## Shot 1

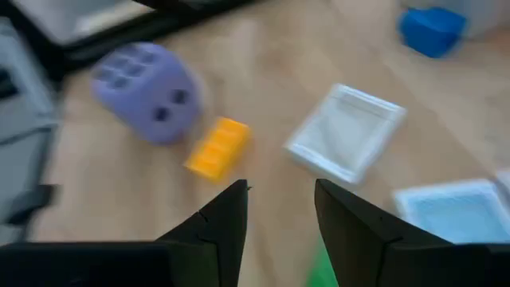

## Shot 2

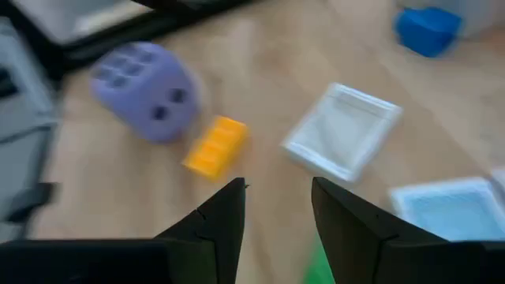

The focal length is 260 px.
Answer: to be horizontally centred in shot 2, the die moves right.
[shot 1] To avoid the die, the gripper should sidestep right.
